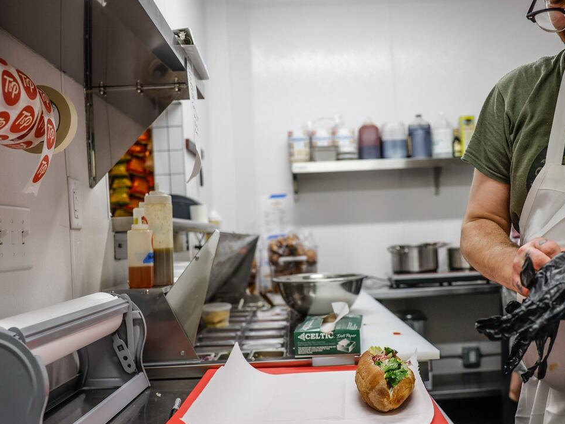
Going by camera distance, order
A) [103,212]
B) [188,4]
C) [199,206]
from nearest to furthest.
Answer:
1. [103,212]
2. [199,206]
3. [188,4]

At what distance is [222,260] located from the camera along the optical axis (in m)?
2.14

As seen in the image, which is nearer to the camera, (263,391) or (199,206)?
(263,391)

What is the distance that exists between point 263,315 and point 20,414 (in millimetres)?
1603

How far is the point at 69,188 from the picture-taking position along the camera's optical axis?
57.3 inches

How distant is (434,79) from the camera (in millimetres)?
4057

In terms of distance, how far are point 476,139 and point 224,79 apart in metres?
2.91

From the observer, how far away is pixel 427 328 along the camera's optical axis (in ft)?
12.7

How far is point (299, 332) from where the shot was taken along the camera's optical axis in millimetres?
1429

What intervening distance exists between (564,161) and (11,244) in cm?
112

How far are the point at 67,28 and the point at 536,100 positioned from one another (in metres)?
1.01

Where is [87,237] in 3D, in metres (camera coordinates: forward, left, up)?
(1.57, 0.52, -0.07)

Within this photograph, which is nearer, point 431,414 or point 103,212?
point 431,414

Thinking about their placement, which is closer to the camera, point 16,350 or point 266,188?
point 16,350

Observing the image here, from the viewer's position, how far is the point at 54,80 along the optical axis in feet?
4.63

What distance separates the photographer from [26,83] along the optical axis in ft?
3.12

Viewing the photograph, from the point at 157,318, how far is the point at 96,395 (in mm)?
244

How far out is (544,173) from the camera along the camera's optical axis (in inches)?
45.9

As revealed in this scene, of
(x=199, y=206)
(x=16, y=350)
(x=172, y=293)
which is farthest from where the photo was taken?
(x=199, y=206)

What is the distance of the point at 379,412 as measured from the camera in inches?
39.2

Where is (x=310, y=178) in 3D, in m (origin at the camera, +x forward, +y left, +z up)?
(4.06, -0.20, 0.23)

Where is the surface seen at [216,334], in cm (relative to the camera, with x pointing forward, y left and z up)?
(195, 22, -42)

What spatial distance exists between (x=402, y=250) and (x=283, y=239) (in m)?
0.75
